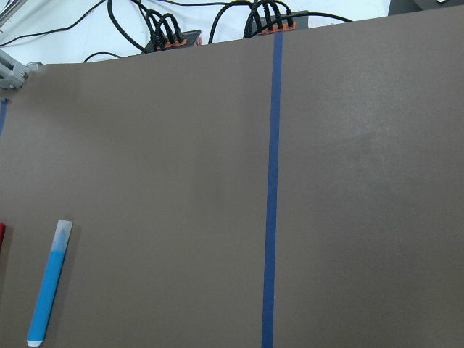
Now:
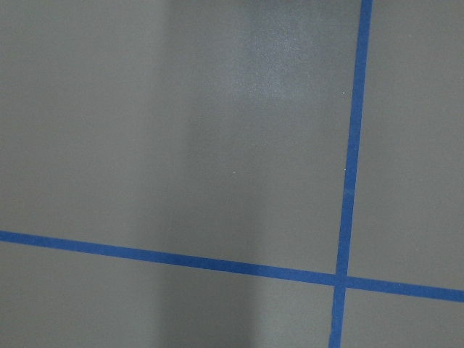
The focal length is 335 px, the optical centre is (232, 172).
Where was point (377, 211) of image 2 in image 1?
out of view
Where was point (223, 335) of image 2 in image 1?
out of view
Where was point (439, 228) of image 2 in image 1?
out of view
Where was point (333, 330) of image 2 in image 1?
out of view
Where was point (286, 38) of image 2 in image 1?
out of view
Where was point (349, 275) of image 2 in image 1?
out of view
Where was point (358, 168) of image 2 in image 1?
out of view
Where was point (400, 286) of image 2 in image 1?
out of view
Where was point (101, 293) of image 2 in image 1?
out of view
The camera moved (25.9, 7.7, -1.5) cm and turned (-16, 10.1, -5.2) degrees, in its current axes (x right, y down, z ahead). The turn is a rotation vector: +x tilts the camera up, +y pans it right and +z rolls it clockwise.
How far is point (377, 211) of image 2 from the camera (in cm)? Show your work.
Match in image 1: out of view, so can't triangulate
Depth: about 29.8 cm
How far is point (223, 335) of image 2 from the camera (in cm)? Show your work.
Match in image 1: out of view, so can't triangulate
Depth: about 30.5 cm
